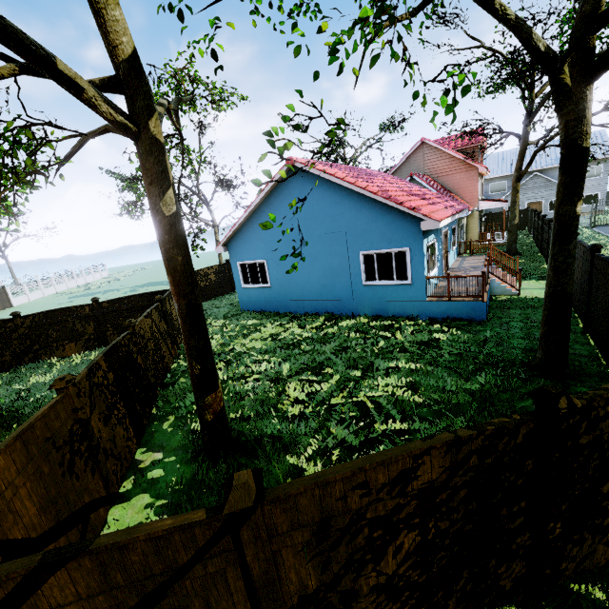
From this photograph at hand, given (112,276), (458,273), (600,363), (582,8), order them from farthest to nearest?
(112,276) > (458,273) > (600,363) > (582,8)

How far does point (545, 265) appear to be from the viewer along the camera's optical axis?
666 inches

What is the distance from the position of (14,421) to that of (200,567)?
10.1m

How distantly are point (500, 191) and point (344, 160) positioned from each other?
2105 centimetres

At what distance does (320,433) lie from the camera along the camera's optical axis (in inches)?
251

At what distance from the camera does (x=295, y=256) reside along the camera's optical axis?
4.38 meters

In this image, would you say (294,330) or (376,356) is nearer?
(376,356)

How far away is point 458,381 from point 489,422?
204 inches

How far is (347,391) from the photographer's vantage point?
7.78 metres

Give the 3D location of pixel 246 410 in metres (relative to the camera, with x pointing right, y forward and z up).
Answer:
(-1.53, 8.08, -2.81)

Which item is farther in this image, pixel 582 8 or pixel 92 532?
pixel 582 8

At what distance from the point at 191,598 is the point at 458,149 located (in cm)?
3022

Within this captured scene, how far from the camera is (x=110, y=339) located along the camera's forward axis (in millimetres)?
14094

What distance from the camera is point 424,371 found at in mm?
8242

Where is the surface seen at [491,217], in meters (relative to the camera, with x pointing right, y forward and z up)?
(20.49, 33.38, 9.54)

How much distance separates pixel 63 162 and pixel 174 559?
21.7 feet

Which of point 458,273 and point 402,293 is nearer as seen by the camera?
point 402,293

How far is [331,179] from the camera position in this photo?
39.2ft

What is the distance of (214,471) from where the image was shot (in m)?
6.02

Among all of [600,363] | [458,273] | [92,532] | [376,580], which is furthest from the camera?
[458,273]

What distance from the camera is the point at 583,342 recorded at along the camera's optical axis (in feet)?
28.5

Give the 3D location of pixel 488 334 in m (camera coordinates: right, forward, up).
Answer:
(5.88, 9.73, -0.96)

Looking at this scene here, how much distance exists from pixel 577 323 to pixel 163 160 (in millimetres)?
12518
